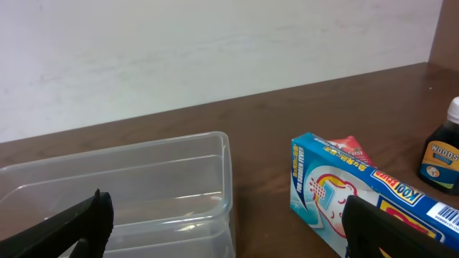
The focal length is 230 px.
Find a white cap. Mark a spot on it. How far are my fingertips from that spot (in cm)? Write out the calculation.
Where the fingertips would meet: pixel (226, 213), depth ~ 9.5 cm
White cap: pixel (453, 110), depth ~ 23.8 cm
Ahead = object depth - fingertip depth = 23.8 - 9.5 = 14.3 cm
Right of the fingertips ~ 23.3 cm
Down from the fingertips ~ -5.3 cm
Distance = sqrt(ahead**2 + right**2 + down**2) = sqrt(14.3**2 + 23.3**2 + (-5.3)**2) = 27.8 cm
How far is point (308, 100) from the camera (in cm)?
53.1
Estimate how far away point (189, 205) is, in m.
0.324
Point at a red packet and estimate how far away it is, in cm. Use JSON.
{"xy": [348, 144], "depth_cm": 33.0}
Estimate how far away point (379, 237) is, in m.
0.074
